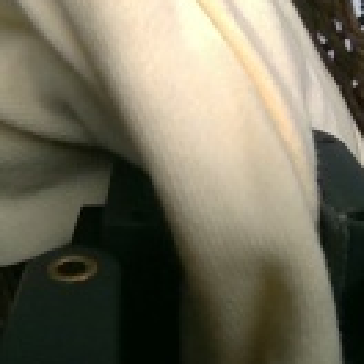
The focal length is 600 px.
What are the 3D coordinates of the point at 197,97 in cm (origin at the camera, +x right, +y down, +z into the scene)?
(0.2, -1.1, 7.7)

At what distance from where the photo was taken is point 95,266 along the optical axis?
0.073m

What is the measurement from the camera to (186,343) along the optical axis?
84 millimetres

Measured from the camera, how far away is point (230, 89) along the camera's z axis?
7.9cm

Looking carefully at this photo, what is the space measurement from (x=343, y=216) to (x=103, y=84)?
0.037 m

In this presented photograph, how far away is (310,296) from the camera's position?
76 millimetres

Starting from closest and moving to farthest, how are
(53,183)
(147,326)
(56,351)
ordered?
(56,351) < (147,326) < (53,183)

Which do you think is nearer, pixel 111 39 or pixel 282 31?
pixel 111 39

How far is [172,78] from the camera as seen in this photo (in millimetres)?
76

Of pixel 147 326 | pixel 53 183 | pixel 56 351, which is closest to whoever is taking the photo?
pixel 56 351

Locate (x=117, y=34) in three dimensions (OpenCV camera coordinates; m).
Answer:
(-0.008, -0.019, 0.075)

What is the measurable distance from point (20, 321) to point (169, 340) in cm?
2.7

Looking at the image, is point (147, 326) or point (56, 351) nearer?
point (56, 351)

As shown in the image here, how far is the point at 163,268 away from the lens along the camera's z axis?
0.081m

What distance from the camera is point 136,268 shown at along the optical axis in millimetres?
81

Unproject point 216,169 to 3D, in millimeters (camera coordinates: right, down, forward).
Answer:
(4, -2, 76)

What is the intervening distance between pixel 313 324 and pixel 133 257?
0.079ft

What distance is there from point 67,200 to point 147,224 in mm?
32

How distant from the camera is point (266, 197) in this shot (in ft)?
0.251

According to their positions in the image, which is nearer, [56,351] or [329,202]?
[56,351]

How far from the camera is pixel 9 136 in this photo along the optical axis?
3.67 inches

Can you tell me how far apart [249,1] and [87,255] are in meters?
0.048
